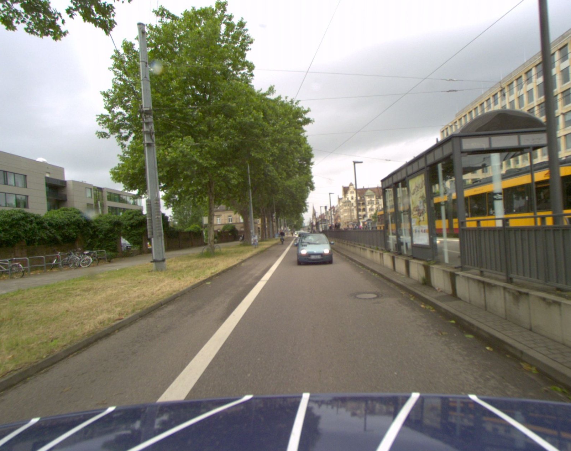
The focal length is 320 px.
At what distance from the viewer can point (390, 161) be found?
65.2ft

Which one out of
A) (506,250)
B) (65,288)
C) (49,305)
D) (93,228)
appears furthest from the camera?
(93,228)

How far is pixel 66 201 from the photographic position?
75.3 meters

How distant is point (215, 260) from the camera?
19474 mm

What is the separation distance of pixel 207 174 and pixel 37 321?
16868 mm

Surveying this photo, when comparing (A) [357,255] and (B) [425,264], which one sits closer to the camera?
(B) [425,264]

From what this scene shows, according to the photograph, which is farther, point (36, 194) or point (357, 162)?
point (36, 194)

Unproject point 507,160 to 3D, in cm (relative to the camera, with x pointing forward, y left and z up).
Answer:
(695, -501, 146)

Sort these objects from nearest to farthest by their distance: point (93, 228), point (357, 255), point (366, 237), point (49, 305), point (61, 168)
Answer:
point (49, 305), point (366, 237), point (357, 255), point (93, 228), point (61, 168)

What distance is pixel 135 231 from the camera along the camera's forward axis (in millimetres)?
31607

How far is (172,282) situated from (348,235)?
12204 mm

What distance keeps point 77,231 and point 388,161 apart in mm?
20743

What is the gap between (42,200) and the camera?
2605 inches

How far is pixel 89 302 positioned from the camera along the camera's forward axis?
884 cm

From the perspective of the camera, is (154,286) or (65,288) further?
(65,288)

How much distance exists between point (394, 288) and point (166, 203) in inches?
1537

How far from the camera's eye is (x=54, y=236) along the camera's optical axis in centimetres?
2056

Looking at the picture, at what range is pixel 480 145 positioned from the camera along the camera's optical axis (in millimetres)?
5752

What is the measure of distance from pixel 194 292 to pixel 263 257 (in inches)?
450

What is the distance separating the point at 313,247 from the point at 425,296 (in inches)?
341

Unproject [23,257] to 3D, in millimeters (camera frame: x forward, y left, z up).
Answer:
(18602, 14071, -1774)

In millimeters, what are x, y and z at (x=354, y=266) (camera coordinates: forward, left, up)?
(13755, -3034, -1772)

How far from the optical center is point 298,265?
51.2 feet
